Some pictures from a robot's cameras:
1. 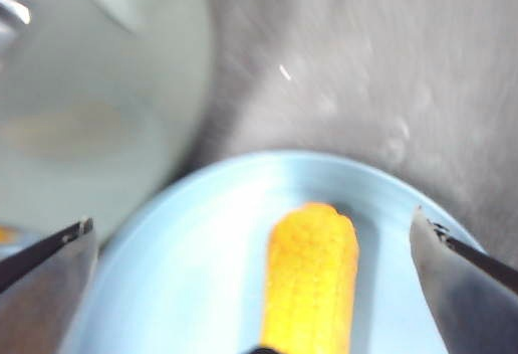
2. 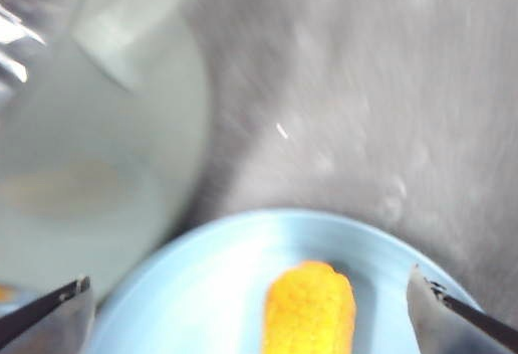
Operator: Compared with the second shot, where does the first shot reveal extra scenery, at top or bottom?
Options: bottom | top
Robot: bottom
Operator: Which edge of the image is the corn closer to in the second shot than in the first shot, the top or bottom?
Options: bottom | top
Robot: bottom
